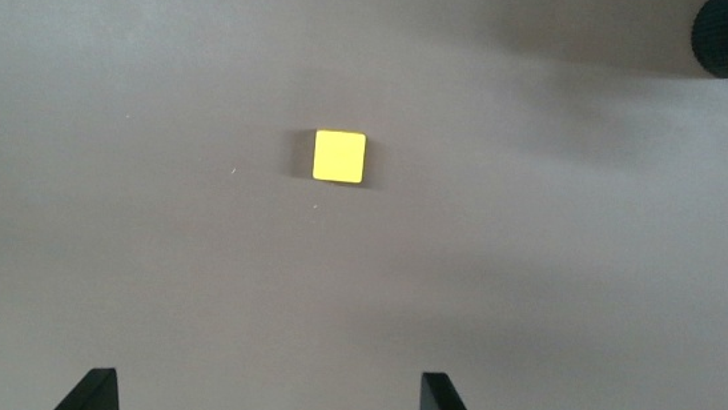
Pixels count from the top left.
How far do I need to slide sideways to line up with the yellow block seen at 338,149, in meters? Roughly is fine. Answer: Right by 0.05 m
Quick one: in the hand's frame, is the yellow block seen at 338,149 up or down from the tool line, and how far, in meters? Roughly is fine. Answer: Up by 0.07 m
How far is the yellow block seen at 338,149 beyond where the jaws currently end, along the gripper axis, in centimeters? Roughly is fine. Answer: Roughly 38 cm
